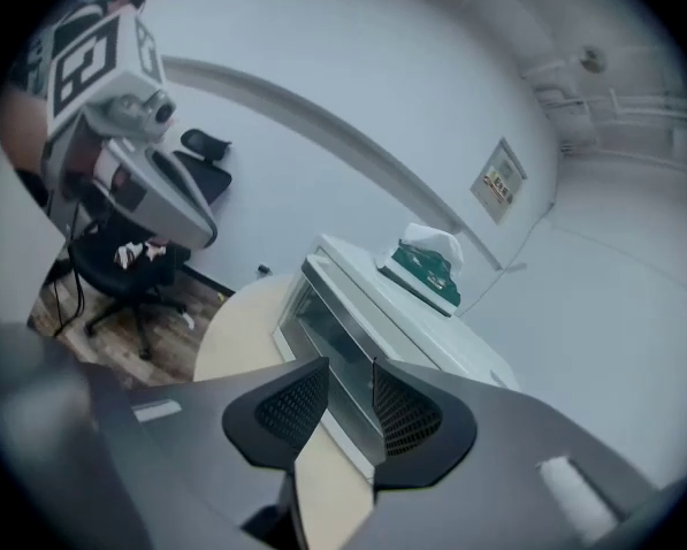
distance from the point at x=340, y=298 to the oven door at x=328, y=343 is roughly 19.9 centimeters
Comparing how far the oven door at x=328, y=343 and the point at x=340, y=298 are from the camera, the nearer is the point at x=340, y=298.
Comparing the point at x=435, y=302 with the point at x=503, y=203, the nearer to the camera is the point at x=435, y=302.
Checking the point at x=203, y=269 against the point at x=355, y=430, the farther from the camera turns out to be the point at x=203, y=269.
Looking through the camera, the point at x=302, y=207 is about 105.4 centimeters away.
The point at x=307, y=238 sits 113.9 centimeters from the camera.
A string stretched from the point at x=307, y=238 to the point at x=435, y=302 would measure 100.2 centimeters.
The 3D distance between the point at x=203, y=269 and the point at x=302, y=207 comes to 92.0 centimeters.
